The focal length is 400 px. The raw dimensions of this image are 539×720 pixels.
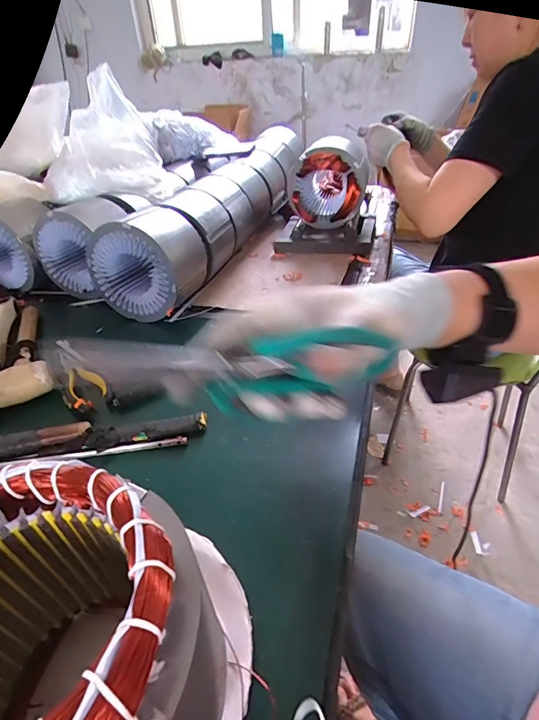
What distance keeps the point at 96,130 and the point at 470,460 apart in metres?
1.448

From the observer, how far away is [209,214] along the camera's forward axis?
27.42 inches

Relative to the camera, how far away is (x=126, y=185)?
78.9cm

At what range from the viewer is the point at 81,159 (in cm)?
76.8

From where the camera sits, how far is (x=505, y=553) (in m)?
1.078

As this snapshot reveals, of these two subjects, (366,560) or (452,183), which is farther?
(452,183)

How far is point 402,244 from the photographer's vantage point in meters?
1.138

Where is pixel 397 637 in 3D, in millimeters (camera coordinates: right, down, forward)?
(160, 346, 494)

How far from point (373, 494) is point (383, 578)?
0.710 m

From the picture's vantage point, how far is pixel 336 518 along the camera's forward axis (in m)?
0.361

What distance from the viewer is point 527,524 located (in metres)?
1.158

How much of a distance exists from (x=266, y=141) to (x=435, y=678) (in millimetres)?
1184

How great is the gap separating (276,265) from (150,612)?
2.475 ft

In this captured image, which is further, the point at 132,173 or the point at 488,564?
the point at 488,564

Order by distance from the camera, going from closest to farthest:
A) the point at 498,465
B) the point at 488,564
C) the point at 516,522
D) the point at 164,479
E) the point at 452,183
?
1. the point at 164,479
2. the point at 452,183
3. the point at 488,564
4. the point at 516,522
5. the point at 498,465

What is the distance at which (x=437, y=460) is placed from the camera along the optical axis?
1357mm

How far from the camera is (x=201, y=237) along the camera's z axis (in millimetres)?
666

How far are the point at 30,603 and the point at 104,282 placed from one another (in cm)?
49.3

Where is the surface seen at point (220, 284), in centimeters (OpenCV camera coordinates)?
(-10.1, -15.5, 81.4)

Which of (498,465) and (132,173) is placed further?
(498,465)

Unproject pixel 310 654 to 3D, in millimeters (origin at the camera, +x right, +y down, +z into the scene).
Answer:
(29, 206, 278)

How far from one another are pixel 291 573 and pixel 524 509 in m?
1.190

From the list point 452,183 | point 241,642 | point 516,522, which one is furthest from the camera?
point 516,522
